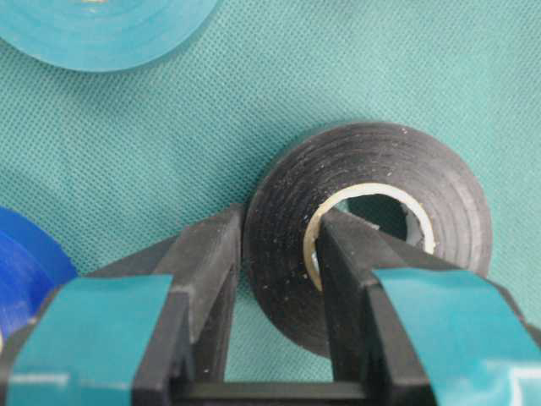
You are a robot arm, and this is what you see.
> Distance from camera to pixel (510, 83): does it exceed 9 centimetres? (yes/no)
yes
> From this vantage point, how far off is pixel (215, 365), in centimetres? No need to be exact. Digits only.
12
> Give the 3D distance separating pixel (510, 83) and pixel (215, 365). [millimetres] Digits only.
120
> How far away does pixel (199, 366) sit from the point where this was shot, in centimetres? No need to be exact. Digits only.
11
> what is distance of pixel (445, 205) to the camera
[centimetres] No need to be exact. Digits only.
14
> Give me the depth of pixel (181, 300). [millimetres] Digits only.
86
